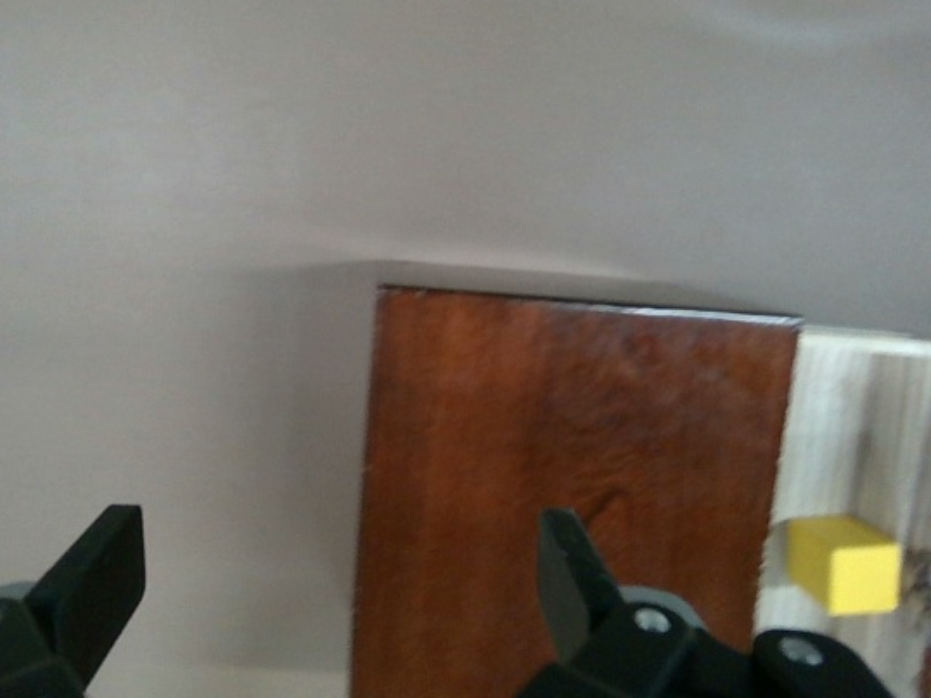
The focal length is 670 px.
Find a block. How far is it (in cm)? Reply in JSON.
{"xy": [840, 558], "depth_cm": 46.9}
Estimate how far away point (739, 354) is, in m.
0.405
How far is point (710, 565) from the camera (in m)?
0.420
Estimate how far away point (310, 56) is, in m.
0.590
